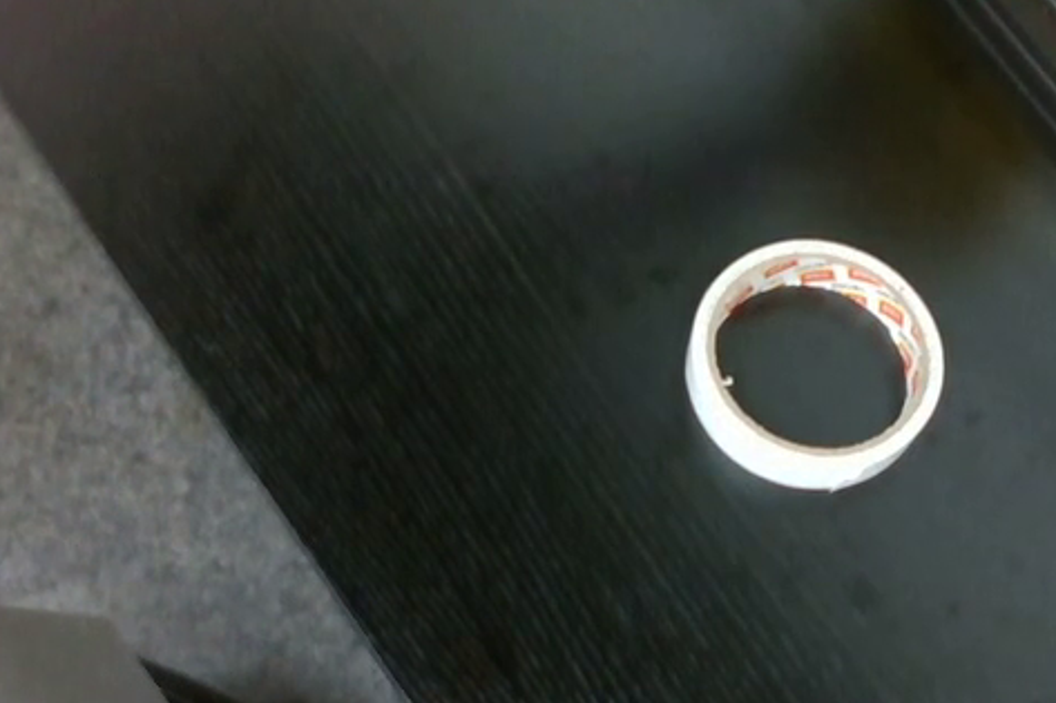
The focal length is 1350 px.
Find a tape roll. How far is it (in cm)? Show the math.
Location: (795, 264)
Endpoints: (721, 273), (901, 453)
Apparent size = √((901 - 721)² + (453 - 273)²) = 255 px
Physical size ≈ 9.4 cm
Depth = focal length × physical size / apparent size = 1350 × 9.4 / 255 = 49.8 cm
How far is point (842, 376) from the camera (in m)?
0.513
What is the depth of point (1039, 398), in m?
0.519
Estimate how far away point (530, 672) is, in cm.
46.2
